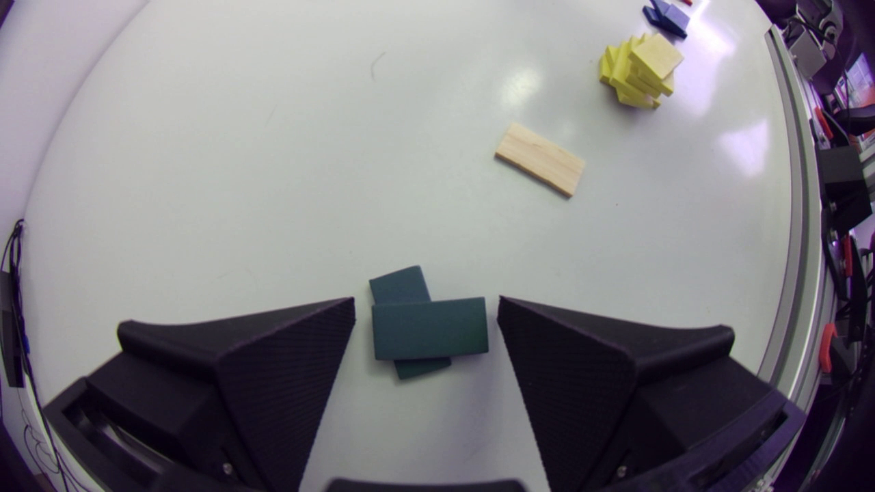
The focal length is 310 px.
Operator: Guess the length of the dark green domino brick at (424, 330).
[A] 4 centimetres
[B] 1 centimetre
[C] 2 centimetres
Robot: [A]
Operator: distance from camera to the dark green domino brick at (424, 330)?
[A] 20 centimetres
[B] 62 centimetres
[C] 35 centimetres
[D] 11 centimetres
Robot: [D]
